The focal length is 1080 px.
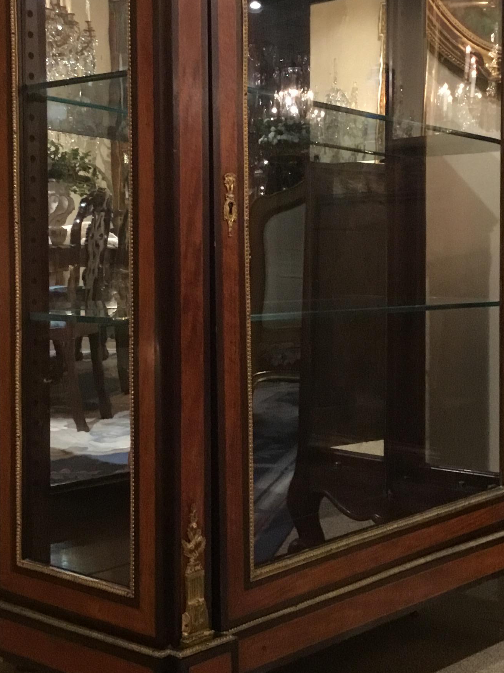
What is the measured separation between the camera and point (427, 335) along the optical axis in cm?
222

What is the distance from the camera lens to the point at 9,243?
1770 mm

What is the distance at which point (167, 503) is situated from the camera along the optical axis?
5.14 feet

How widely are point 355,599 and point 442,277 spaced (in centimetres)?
72

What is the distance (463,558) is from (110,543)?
0.76 meters

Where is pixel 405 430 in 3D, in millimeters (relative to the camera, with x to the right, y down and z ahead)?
(319, 194, 2252)

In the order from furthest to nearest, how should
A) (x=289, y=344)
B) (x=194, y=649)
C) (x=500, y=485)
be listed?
(x=500, y=485) → (x=289, y=344) → (x=194, y=649)

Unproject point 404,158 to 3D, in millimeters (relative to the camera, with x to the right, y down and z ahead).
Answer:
(315, -366, 2203)

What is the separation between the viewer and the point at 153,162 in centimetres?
154

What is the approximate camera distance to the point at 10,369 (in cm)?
178

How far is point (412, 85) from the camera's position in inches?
87.9

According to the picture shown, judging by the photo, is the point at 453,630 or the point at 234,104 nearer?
the point at 234,104

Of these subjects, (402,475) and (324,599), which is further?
(402,475)

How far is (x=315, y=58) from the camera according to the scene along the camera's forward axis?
1984mm

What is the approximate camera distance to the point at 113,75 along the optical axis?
1.62 m

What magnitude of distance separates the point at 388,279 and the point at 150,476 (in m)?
0.79

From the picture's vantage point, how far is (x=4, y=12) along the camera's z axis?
1.75 meters

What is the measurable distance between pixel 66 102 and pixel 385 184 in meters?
0.73

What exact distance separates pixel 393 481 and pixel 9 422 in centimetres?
78

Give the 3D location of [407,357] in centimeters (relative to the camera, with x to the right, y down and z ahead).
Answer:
(32, 4, 222)

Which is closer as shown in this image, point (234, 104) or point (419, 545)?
point (234, 104)

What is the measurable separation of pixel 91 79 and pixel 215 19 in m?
0.24

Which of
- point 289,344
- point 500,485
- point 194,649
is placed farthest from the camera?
point 500,485
